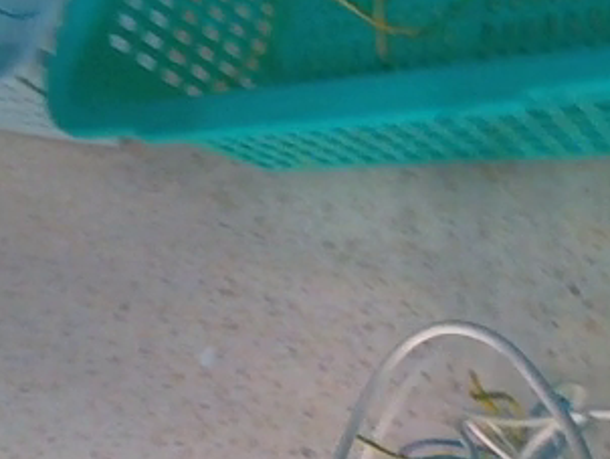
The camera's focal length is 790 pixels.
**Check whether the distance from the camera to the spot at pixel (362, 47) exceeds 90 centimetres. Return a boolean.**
false

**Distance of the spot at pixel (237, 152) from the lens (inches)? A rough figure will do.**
about 14 inches

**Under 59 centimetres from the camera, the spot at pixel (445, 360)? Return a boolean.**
true

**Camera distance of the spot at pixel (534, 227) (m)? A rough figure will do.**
about 0.31 metres

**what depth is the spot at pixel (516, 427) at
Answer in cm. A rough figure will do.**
about 28 centimetres

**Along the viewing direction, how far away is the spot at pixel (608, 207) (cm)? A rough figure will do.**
about 30 centimetres

